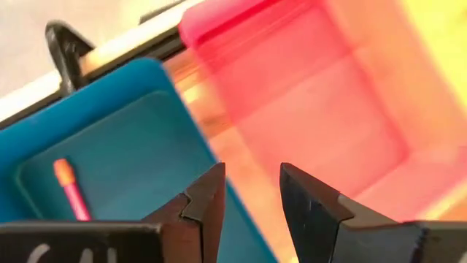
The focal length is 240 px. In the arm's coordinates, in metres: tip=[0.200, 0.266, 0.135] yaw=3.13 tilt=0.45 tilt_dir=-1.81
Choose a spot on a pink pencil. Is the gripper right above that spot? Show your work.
Pink pencil: pixel (62, 167)
Going straight down, the gripper lands at: (230, 163)
Offset right in the image ≈ -0.166 m
Offset up in the image ≈ -0.004 m
Image right, in the arm's axes = (cos(yaw), sin(yaw)) = (cos(3.13), sin(3.13)) = (-1.000, 0.012)
Image up, in the arm's axes = (-sin(yaw), cos(yaw)) = (-0.012, -1.000)
Move = offset right × image right + offset up × image up = -0.166 × (-1.000, 0.012) + (-0.004) × (-0.012, -1.000) = (0.166, 0.002) m
Goal = tip + move = (0.200, 0.266) + (0.166, 0.002) = (0.366, 0.268) m
Distance to move = √(0.166² + 0.002²) = 0.166 m
Lined up (within 0.02 m)? 0.166 ≥ 0.02, so no
